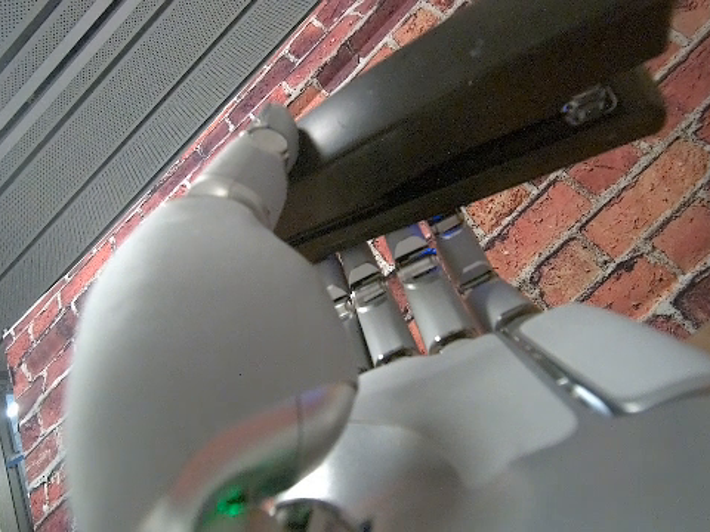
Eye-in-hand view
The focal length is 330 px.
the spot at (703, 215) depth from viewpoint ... 1.5 ft
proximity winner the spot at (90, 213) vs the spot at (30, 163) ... The spot at (30, 163)
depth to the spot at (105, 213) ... 4.5 ft
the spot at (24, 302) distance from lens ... 4.5 ft
